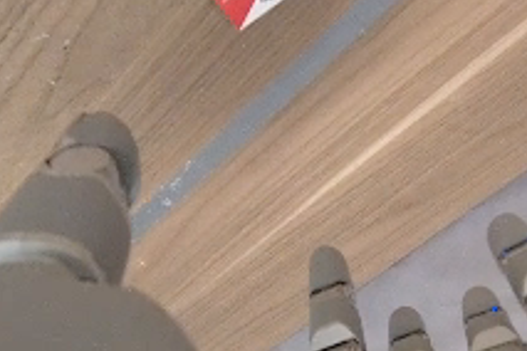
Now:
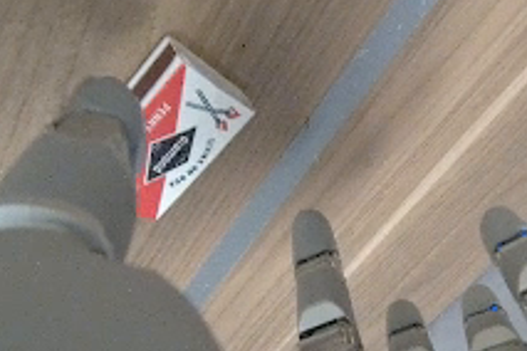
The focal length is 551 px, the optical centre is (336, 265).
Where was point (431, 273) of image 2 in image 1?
[421, 196]
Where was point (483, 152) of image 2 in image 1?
[488, 82]
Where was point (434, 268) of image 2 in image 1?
[424, 192]
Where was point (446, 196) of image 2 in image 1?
[450, 116]
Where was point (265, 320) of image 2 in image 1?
[281, 187]
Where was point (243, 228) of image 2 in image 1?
[292, 79]
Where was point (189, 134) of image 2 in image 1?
out of view
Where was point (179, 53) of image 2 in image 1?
out of view
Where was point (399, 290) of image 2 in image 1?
[391, 204]
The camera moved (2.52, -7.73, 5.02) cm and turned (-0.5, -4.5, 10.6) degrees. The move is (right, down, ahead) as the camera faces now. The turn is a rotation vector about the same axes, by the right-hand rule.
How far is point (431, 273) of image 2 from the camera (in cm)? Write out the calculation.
Same point in image 1: (421, 196)
Lens distortion: small, but non-square pixels can throw off triangulation
Depth: about 40.5 cm
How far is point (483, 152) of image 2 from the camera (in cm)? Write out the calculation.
Same point in image 1: (488, 82)
Lens distortion: small, but non-square pixels can throw off triangulation
Depth: about 31.5 cm
